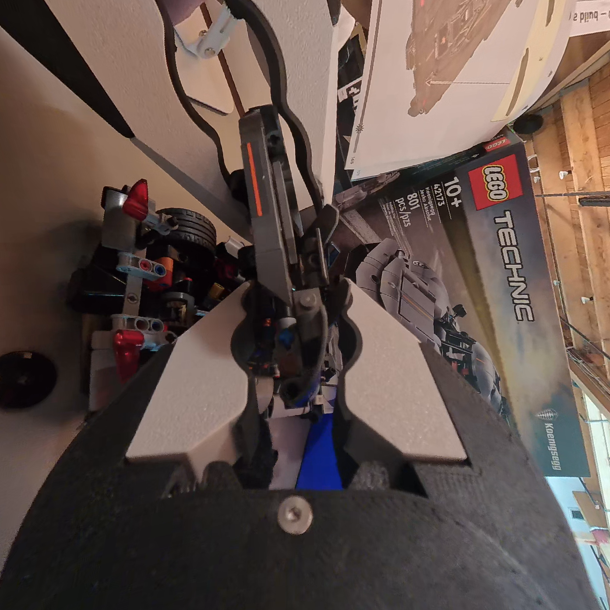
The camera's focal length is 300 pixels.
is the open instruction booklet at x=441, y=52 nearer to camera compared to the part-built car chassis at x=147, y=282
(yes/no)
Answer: No
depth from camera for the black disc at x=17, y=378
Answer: It's 0.120 meters away.
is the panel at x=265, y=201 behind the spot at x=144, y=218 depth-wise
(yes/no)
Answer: No
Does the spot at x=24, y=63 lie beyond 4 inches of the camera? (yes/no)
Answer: Yes
